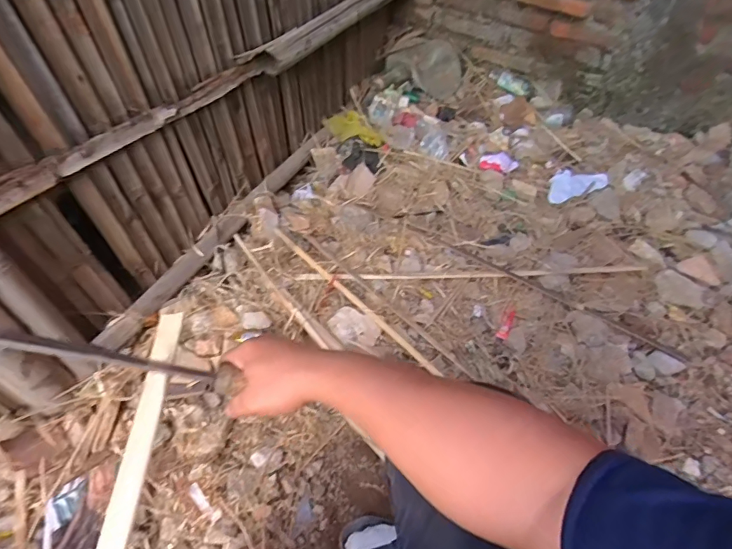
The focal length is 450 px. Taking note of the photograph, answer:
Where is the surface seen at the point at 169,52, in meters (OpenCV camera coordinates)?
(-0.355, -0.400, 0.812)

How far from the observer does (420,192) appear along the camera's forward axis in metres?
1.211

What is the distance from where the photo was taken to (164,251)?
0.954 meters

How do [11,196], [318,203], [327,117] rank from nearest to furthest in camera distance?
[11,196]
[318,203]
[327,117]

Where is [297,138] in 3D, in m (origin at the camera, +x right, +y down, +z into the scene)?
(-0.193, -0.385, 1.273)

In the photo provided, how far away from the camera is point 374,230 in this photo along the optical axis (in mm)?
1132

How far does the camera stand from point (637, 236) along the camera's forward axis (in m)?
1.110

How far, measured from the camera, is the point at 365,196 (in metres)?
1.203

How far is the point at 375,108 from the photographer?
1444 mm

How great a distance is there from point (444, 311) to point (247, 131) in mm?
626

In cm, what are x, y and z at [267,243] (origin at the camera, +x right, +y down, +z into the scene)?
(-23.0, -7.3, 105.0)

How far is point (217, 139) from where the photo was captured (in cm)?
98.3

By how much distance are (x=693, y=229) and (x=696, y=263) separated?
0.527 ft

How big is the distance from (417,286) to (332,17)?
0.731 m

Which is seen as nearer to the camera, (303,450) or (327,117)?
(303,450)

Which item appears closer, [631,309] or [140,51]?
[140,51]

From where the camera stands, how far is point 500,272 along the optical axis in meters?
1.019

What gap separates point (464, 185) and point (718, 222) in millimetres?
633

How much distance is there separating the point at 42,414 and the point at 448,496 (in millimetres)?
765

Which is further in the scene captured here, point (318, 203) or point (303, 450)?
point (318, 203)

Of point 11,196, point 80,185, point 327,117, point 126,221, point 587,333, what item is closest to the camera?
point 11,196

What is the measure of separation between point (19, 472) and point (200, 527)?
0.287 metres

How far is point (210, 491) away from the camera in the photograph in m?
0.739
